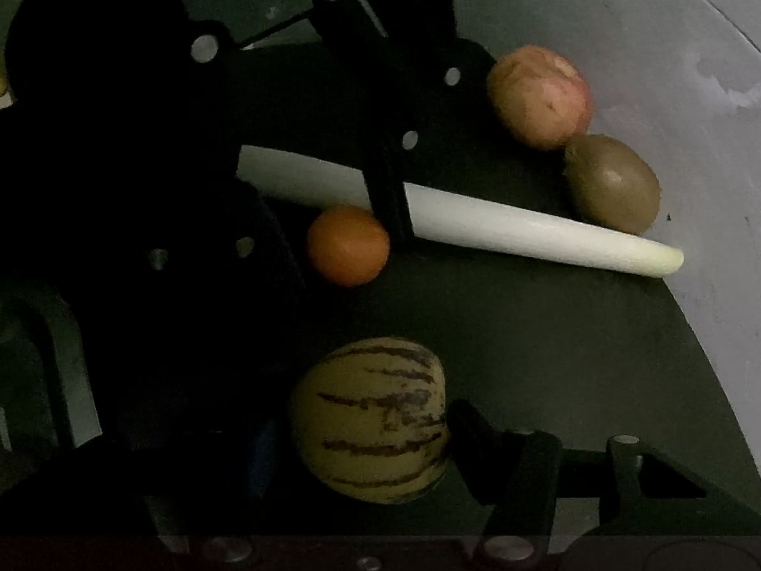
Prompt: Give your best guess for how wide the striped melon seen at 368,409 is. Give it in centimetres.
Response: Roughly 4.2 centimetres.

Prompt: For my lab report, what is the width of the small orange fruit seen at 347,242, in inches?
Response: Roughly 1.3 inches.

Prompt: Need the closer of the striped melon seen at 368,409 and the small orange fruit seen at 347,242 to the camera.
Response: The striped melon.

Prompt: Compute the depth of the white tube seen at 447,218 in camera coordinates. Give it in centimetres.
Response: Roughly 21.2 centimetres.

